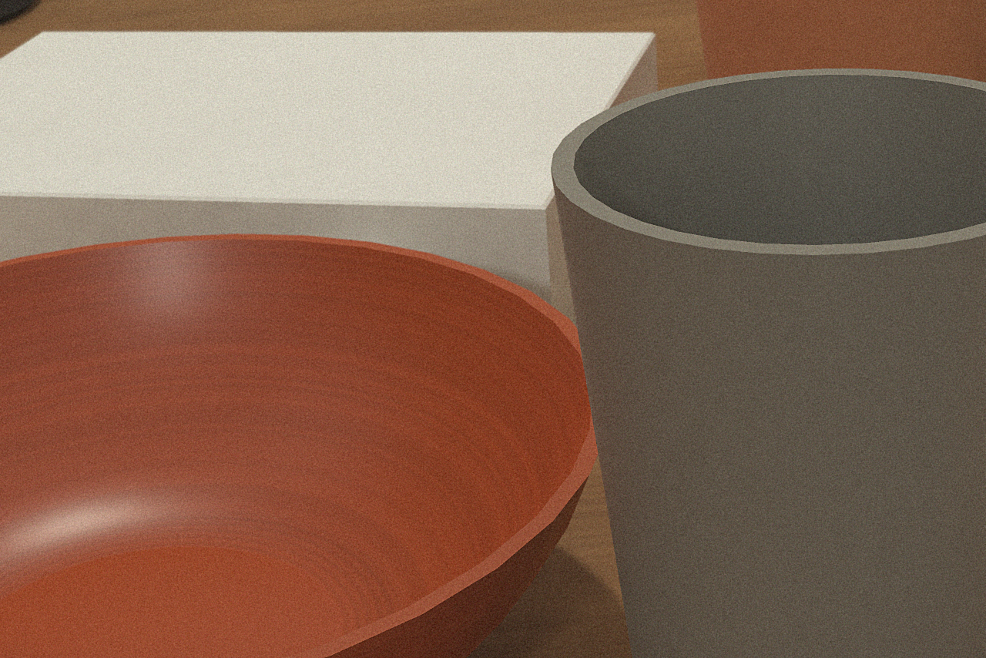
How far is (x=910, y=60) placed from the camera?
433 millimetres

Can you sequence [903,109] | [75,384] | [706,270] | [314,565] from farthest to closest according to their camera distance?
[75,384], [314,565], [903,109], [706,270]

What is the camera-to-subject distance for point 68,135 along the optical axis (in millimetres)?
514

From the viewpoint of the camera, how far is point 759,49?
1.444ft

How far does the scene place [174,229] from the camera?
1.542ft

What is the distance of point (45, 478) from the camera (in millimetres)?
403

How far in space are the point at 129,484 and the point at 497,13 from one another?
1.251 ft

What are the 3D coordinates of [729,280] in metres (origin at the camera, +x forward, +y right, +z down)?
(0.233, 0.028, -0.006)

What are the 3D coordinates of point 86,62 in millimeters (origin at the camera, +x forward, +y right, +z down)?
(575, -118, -77)

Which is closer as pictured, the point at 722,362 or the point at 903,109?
the point at 722,362

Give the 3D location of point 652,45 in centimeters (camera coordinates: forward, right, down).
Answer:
(55.8, 4.5, -8.0)

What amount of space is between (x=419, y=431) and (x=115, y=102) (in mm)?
190

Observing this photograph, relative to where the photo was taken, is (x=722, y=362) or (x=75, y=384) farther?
(x=75, y=384)

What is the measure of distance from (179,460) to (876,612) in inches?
7.57

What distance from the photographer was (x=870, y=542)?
0.247 metres

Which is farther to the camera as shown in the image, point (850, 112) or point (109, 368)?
point (109, 368)

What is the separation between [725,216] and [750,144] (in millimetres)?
11

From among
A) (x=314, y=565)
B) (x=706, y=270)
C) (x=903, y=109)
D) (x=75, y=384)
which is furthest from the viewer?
(x=75, y=384)

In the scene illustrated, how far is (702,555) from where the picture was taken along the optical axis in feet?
0.840

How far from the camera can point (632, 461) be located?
25.9 cm

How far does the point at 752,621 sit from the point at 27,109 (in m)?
0.338

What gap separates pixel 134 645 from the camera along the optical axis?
0.361 meters
